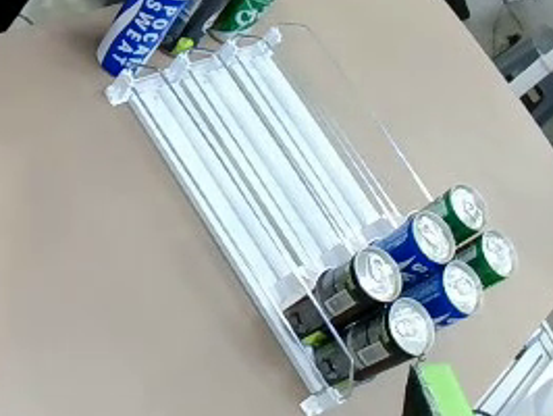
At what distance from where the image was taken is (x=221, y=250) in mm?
728

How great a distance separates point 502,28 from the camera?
307.5 centimetres

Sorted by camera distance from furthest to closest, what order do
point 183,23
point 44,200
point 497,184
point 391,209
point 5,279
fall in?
1. point 497,184
2. point 391,209
3. point 183,23
4. point 44,200
5. point 5,279

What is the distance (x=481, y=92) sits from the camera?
1140 millimetres

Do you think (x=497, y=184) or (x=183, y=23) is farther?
(x=497, y=184)

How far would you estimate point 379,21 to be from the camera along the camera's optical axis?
42.25 inches

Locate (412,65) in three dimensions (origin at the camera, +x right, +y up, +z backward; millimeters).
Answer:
(199, 201, -1063)

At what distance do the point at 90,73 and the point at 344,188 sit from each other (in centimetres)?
31.0

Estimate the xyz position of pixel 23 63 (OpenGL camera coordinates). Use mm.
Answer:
(-244, 142, -697)

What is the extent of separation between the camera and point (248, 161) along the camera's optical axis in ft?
2.601

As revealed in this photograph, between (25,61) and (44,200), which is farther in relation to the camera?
(25,61)

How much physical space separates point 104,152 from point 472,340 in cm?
48.3

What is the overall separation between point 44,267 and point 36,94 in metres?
0.179

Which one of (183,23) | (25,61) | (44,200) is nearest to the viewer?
(44,200)

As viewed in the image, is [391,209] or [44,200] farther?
[391,209]

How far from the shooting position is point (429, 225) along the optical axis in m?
0.690

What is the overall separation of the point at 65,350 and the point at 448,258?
13.71 inches

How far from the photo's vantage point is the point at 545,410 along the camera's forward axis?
108.5 cm

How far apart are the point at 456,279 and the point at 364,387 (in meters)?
0.157

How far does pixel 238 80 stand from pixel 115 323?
0.333m

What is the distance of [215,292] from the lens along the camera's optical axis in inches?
27.66

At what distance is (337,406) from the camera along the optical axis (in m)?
0.724

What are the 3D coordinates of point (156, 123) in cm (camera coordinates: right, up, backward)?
(-11.8, 8.4, -74.3)
